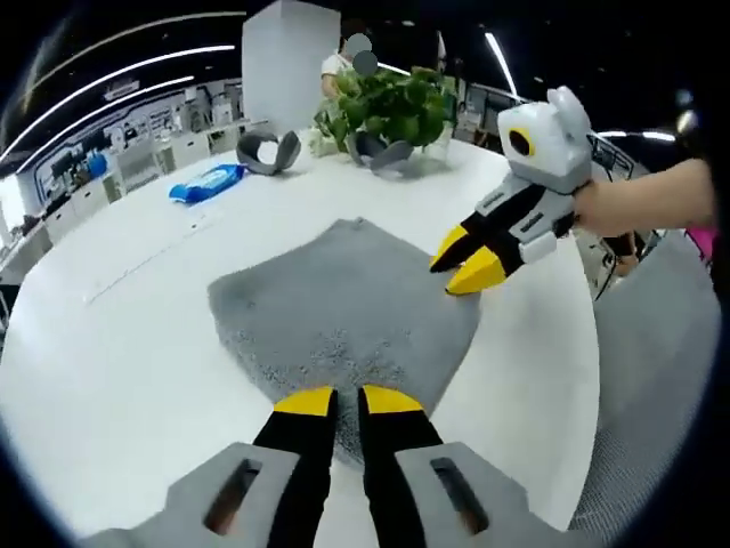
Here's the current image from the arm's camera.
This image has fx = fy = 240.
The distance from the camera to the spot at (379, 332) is 149 mm.
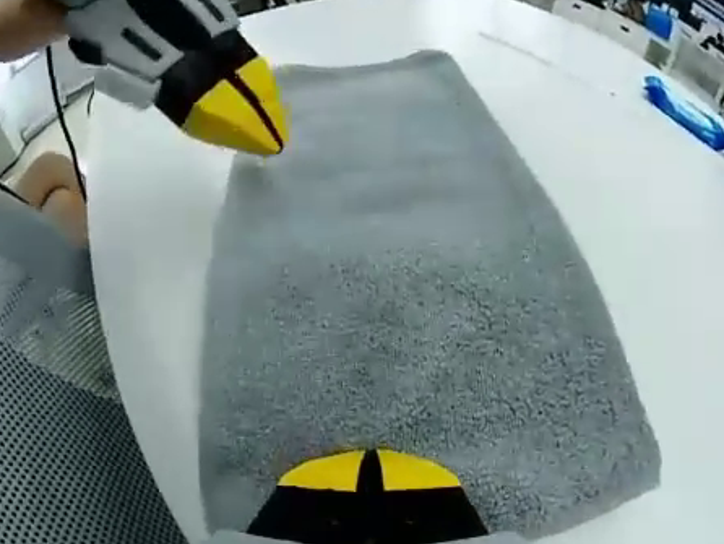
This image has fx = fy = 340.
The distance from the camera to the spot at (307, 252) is 177 mm.
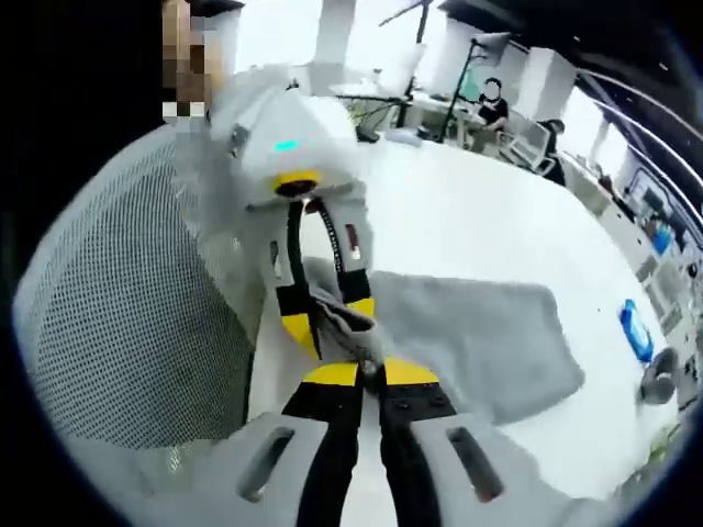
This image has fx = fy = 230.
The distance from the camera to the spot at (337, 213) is 163 mm.
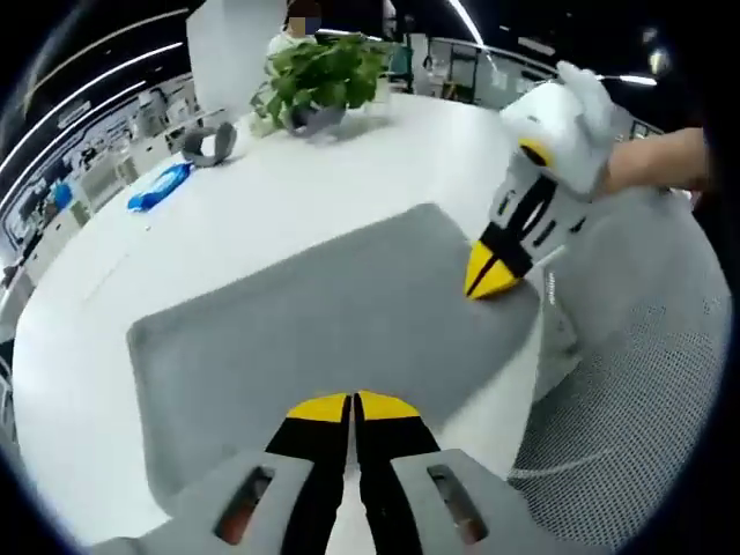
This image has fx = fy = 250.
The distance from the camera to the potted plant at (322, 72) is 429 mm.
